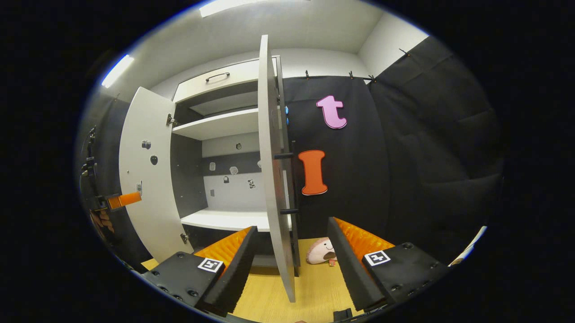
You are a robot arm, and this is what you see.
- I want the one farther from the camera, the point at column 343, row 219 or the point at column 183, row 165.
- Measured from the camera, the farther of the point at column 343, row 219 and the point at column 183, row 165 is the point at column 343, row 219.
- I want the one farther from the camera, the point at column 394, row 150 or the point at column 260, row 74.
- Measured from the camera, the farther of the point at column 394, row 150 and the point at column 260, row 74 is the point at column 394, row 150.
- I want the one farther from the camera, the point at column 276, row 248 or the point at column 379, row 78.
- Measured from the camera, the farther of the point at column 276, row 248 and the point at column 379, row 78 is the point at column 379, row 78.
